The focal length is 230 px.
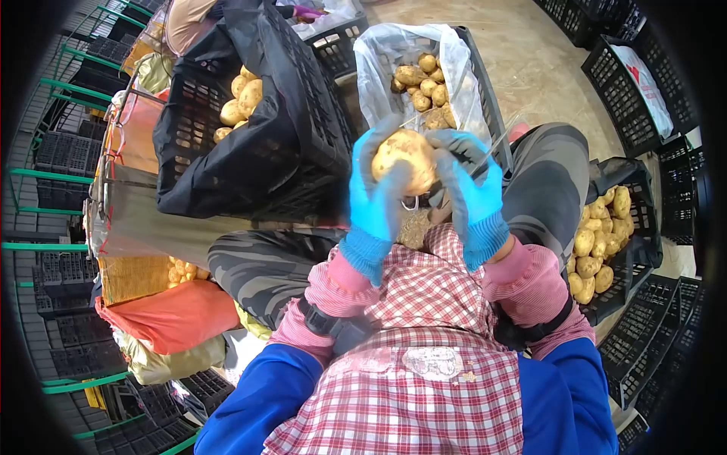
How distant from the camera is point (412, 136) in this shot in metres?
0.226

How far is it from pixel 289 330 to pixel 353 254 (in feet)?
0.500

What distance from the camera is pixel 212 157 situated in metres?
0.291

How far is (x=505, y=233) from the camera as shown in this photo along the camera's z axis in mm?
225

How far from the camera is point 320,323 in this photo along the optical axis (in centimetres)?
29.1

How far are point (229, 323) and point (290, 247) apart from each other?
68.7cm

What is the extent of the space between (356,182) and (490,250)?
17.0 centimetres

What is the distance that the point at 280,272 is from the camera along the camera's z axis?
17.25 inches

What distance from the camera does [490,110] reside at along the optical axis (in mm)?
447

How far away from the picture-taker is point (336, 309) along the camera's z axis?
29.1cm

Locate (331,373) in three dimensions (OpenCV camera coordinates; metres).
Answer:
(-0.026, 0.160, 0.212)

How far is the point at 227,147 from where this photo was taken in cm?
27.7

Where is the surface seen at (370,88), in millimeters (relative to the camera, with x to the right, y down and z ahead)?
(36, -346, 527)

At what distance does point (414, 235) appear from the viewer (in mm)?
728

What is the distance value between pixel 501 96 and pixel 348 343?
2.969 ft

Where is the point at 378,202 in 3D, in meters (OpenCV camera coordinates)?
(0.022, -0.021, 0.233)

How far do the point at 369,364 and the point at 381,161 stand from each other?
21.0 centimetres

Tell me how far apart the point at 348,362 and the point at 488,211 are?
220mm
